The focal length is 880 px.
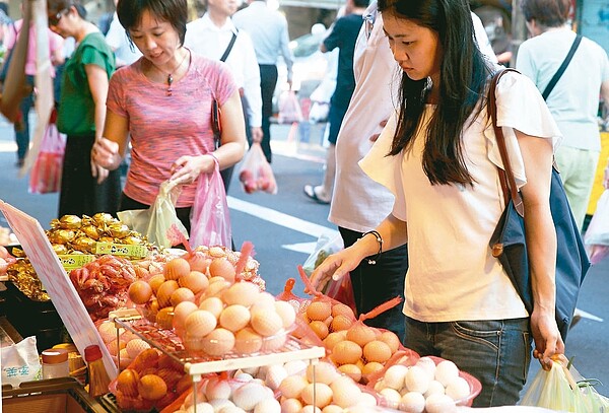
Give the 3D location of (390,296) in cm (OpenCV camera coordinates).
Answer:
(30, 32, 310)

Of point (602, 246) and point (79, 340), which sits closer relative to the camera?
point (79, 340)

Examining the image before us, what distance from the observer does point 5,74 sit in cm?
110

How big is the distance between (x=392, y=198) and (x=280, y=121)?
9.91 m

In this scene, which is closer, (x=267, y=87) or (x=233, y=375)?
(x=233, y=375)

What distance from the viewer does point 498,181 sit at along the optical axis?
2006 millimetres

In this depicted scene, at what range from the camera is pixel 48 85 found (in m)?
1.02

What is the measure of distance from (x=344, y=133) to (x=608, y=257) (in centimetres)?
437

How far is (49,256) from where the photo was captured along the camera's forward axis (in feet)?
6.20

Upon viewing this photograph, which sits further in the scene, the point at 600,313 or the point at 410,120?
the point at 600,313

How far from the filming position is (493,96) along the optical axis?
1.97 m

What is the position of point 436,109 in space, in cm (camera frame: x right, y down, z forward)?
(31, -23, 204)

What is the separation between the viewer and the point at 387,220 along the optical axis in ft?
7.71

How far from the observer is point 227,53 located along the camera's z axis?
5.68 metres

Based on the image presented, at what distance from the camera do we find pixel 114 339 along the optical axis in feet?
7.00

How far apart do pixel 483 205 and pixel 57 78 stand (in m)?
6.95

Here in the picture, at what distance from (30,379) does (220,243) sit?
1303 mm

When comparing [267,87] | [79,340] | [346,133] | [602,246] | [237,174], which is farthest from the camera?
[237,174]

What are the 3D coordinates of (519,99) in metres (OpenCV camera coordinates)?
(0.48, -0.24, 1.95)

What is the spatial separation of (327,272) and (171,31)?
1.30 meters

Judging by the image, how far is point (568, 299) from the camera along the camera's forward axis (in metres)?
2.12

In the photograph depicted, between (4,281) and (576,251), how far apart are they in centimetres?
179

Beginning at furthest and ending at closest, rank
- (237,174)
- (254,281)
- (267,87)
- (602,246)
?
(237,174)
(267,87)
(602,246)
(254,281)
